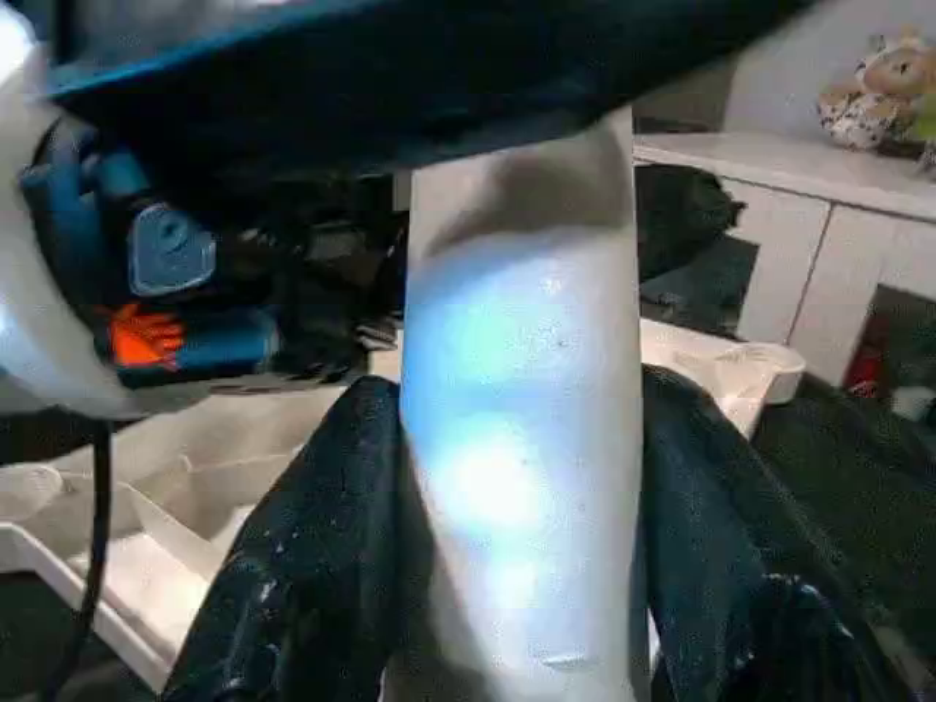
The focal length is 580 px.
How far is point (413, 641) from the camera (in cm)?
8.4
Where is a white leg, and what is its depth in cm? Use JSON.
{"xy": [521, 357], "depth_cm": 8.5}
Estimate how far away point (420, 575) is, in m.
0.085
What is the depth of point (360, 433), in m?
0.083
